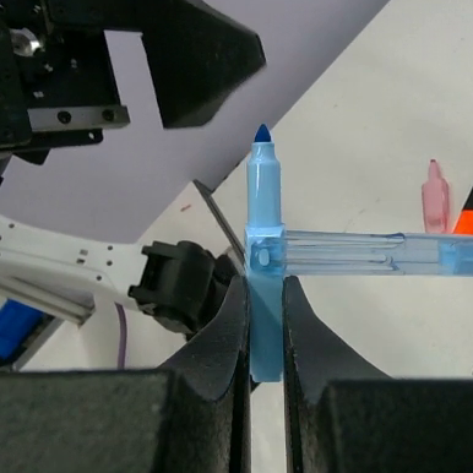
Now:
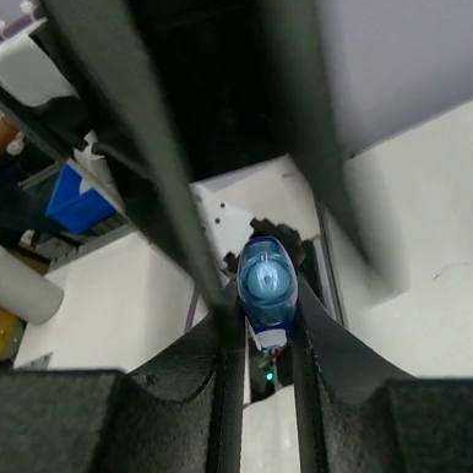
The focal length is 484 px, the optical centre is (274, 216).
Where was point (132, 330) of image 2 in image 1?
hidden
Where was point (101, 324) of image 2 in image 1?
hidden
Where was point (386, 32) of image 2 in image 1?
hidden
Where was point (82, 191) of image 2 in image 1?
out of view
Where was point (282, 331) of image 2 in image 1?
moved
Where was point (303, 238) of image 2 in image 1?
[218, 255]
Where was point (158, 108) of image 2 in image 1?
moved
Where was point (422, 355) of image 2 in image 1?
[355, 307]
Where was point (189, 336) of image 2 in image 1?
on the gripper
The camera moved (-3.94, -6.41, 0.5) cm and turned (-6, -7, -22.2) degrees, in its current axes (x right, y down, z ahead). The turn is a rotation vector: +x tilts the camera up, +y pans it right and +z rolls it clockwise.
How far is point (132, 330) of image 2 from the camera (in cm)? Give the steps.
Match in image 1: hidden, so can't triangulate
Estimated depth ≈ 74.4 cm
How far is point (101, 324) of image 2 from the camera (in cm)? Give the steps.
Match in image 1: hidden, so can't triangulate
Estimated depth ≈ 79.3 cm
